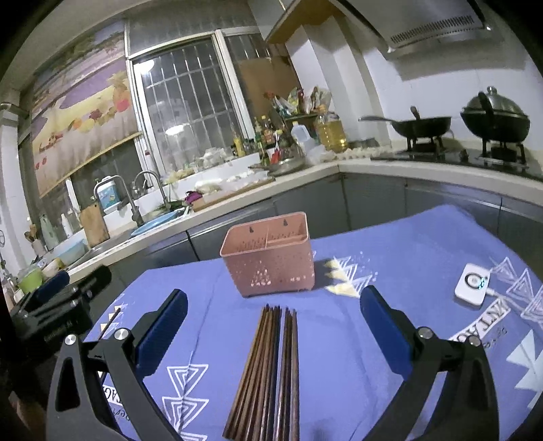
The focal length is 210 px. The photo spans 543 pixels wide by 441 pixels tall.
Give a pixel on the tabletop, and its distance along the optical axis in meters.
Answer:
(390, 271), 0.345 meters

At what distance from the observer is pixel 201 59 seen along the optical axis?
1.178 metres

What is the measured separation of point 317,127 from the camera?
3.549 ft

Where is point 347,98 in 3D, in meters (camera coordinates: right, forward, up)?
(0.488, 1.102, 0.877)

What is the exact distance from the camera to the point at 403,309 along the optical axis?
26.1cm

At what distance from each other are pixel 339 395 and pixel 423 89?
128.8 centimetres

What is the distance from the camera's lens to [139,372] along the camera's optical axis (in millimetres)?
58

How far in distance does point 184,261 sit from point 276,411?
2.382 feet

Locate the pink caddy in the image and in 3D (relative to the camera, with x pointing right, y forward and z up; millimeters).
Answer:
[271,254], at (-2, 352, -38)

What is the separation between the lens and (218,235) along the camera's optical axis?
0.825 m

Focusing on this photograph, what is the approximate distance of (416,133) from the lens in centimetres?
61.4

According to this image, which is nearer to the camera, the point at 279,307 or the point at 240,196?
the point at 279,307

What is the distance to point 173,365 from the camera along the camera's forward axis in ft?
0.892

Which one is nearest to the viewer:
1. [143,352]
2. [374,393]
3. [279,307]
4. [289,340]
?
[143,352]

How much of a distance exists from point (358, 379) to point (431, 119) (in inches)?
33.49

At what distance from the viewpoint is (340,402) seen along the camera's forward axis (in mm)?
173

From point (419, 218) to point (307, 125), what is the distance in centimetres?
98.7

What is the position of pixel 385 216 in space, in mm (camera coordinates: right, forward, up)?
(465, 778, 64)

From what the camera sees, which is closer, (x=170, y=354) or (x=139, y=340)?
(x=139, y=340)
